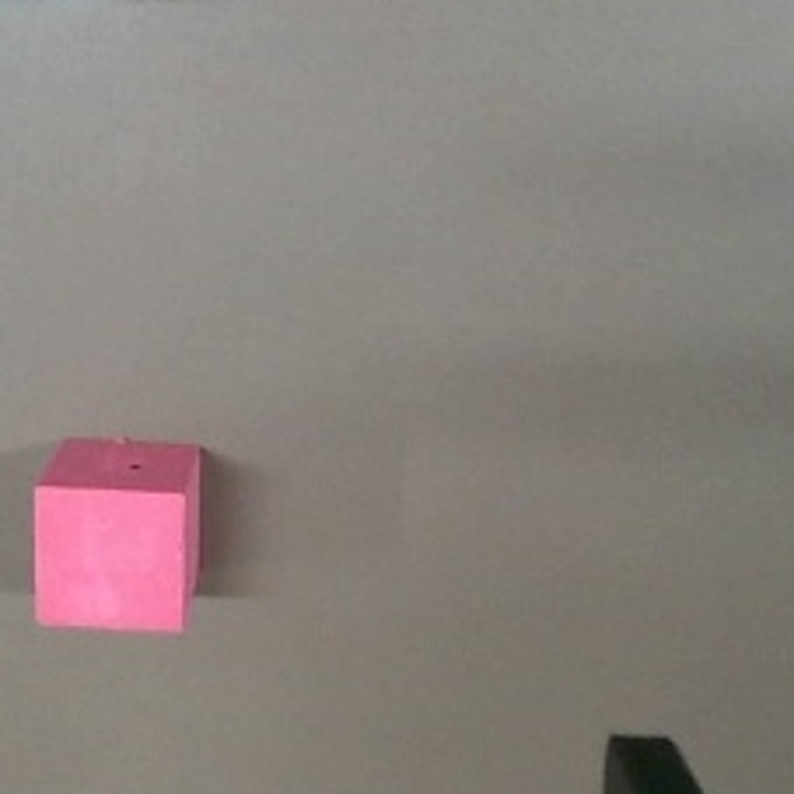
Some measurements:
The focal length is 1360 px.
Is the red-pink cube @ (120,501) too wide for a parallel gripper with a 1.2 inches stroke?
yes
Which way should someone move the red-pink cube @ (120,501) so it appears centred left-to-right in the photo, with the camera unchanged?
right
